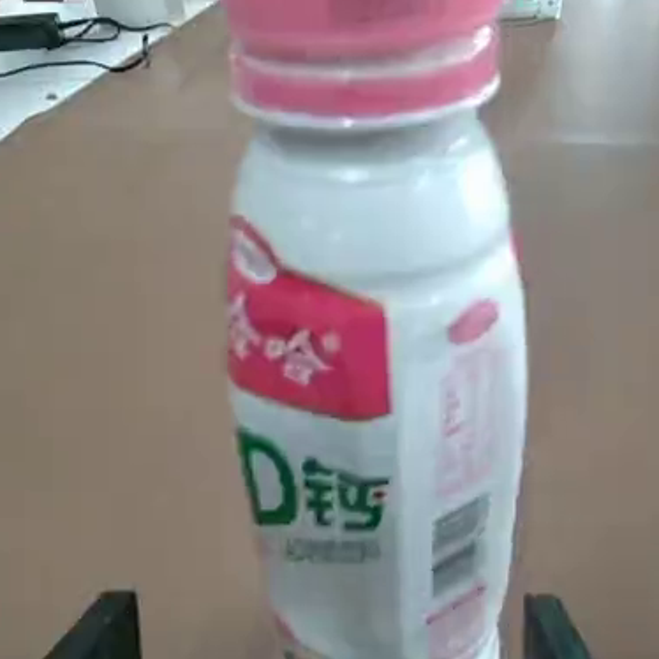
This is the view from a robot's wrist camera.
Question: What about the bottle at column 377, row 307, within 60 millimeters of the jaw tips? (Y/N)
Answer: N

